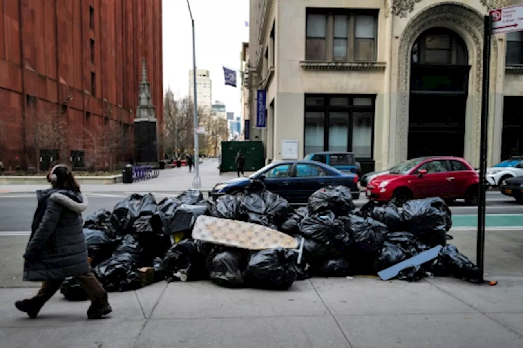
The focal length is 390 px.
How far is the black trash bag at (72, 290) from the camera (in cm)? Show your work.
Edges: (60, 291), (85, 291)
Real size ≈ 29.2 cm
Apparent size = 85 − 60 = 25 px
Depth = focal length × real size ÷ apparent size = 390 × 29.2 ÷ 25 = 455.5 cm
